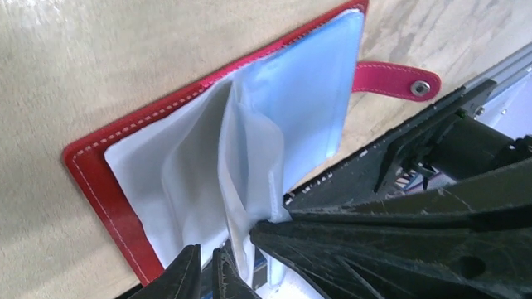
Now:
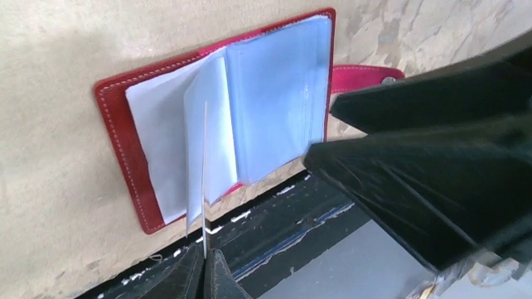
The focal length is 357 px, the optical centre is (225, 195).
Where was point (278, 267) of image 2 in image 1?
hidden
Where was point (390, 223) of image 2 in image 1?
moved
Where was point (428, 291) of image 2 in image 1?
hidden
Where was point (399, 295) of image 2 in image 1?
hidden
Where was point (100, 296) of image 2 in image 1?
out of view
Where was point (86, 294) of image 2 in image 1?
out of view
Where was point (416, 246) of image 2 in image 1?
moved
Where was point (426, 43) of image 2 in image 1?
[430, 58]
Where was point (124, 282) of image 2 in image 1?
out of view
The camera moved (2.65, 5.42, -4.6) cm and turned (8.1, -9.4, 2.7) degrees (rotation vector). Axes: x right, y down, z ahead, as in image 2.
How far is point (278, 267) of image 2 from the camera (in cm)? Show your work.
In image 1: hidden, so can't triangulate
Estimated depth: about 34.1 cm
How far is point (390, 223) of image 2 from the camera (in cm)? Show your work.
In image 1: it moved, so can't triangulate
Estimated depth: about 16.3 cm
